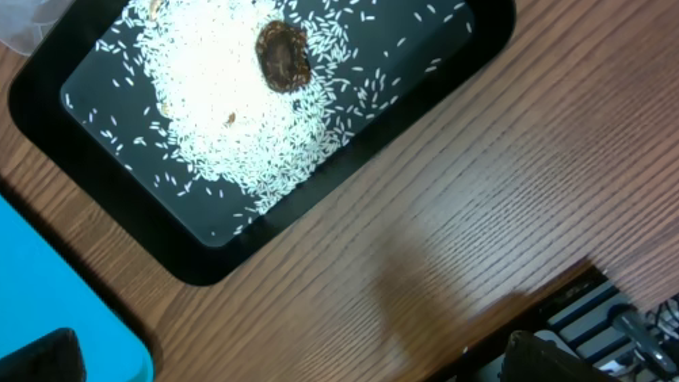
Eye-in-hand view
In image terms, is the grain-strewn black tray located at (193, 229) left of the end effector?
Options: No | Yes
Answer: Yes
Give the depth of the grain-strewn black tray relative to the camera.
Options: 74.7 centimetres | 34.3 centimetres | 162.7 centimetres | 354.2 centimetres
Answer: 34.3 centimetres
